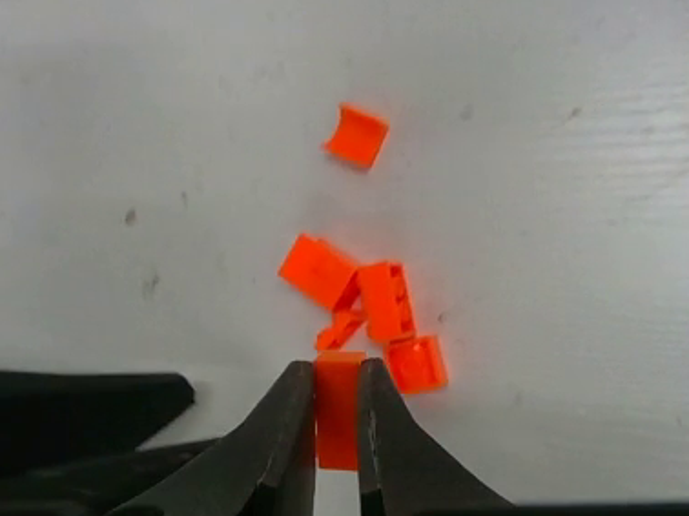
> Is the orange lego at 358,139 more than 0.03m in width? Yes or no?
no
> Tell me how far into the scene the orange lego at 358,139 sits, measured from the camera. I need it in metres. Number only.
0.232
